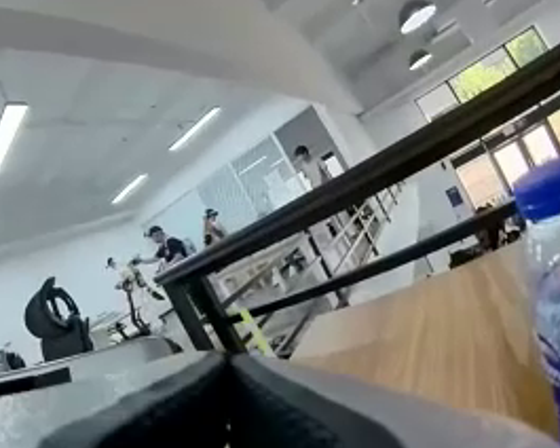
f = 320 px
What's the camera's distance to the surface at (x=438, y=320)? Use cm. Roughly is fine.
roughly 48 centimetres
Which is more close to camera, the surface at (x=244, y=239) or the surface at (x=476, y=244)?
the surface at (x=244, y=239)
Compute the depth of the surface at (x=375, y=56) in camera coordinates. Use cm. Roughly is fine.
roughly 669 centimetres
Looking at this photo, would you say the surface at (x=62, y=49) is nearer to the camera than the surface at (x=53, y=81)? (yes/no)
yes
Could you estimate how far the surface at (x=356, y=347) is from the camera? Use cm. Roughly is fine.
roughly 54 centimetres
Estimate the distance that separates the surface at (x=438, y=320) and the surface at (x=53, y=81). Use cm. Roughly is fine.
roughly 455 centimetres
